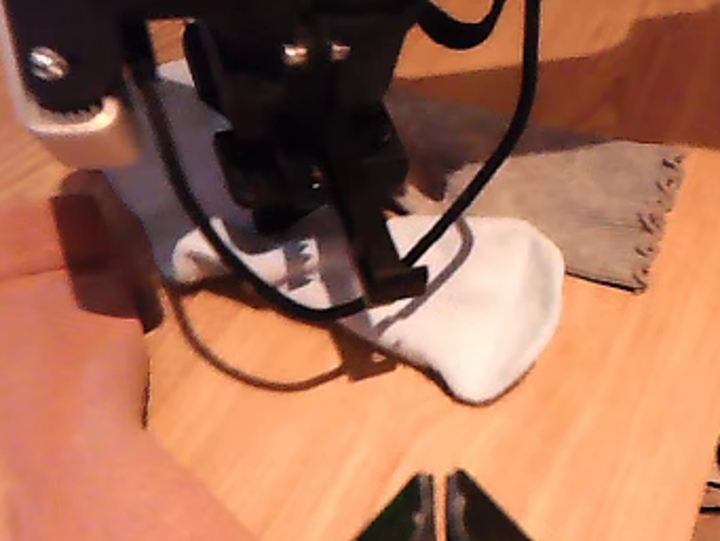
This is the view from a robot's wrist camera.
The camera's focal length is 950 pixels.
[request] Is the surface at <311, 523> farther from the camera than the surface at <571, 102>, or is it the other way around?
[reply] the surface at <571, 102>
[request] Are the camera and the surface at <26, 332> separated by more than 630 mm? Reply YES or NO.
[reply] NO
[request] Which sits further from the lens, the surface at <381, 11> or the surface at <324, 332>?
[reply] the surface at <324, 332>
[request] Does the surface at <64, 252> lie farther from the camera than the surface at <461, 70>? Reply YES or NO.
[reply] NO
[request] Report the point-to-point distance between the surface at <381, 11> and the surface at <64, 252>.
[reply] 164 mm
